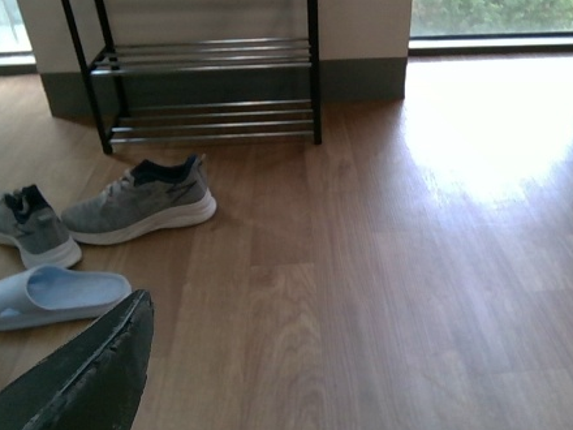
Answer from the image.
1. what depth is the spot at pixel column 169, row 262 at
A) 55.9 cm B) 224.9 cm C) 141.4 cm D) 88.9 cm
D) 88.9 cm
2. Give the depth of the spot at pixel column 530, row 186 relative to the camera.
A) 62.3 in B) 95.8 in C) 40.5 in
C) 40.5 in
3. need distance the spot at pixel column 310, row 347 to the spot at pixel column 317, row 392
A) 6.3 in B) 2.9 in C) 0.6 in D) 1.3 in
B) 2.9 in
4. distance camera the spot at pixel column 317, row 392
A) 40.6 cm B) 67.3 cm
B) 67.3 cm
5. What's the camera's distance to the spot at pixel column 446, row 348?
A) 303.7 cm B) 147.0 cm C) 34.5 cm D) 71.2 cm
D) 71.2 cm
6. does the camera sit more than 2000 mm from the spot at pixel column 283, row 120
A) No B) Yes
A) No
